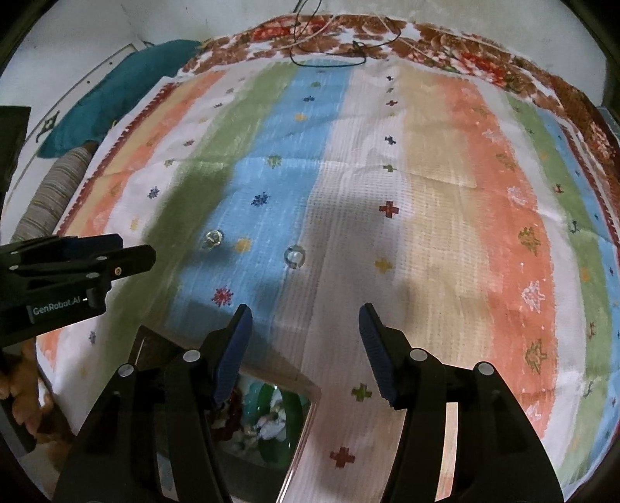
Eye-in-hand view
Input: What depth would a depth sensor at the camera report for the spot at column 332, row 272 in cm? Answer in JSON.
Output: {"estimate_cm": 21.2}
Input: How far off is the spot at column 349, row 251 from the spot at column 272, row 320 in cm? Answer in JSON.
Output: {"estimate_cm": 9.3}
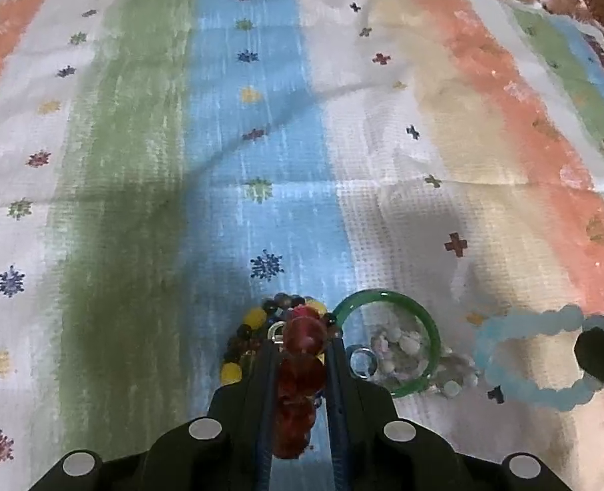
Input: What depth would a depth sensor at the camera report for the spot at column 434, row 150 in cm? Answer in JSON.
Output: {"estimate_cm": 34.6}
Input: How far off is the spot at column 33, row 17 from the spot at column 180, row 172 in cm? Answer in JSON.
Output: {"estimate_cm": 35.7}
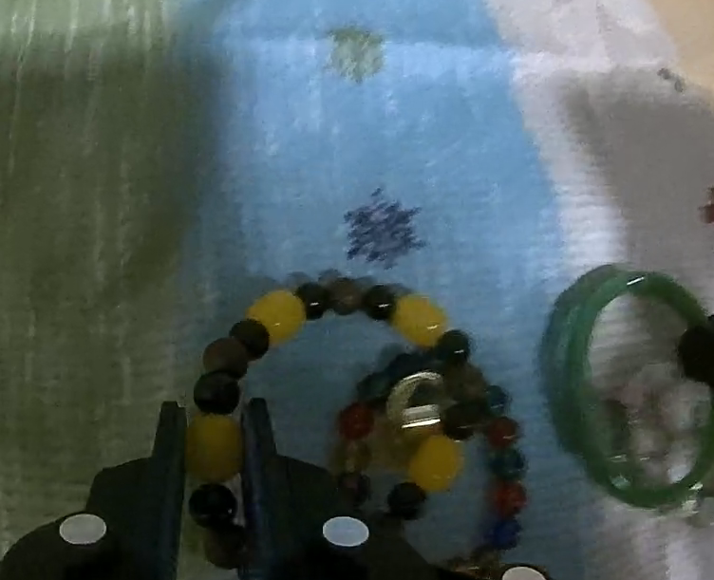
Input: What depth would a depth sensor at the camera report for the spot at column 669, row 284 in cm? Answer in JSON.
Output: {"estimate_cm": 17.6}
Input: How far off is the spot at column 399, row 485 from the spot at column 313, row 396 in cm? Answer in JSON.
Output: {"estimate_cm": 3.2}
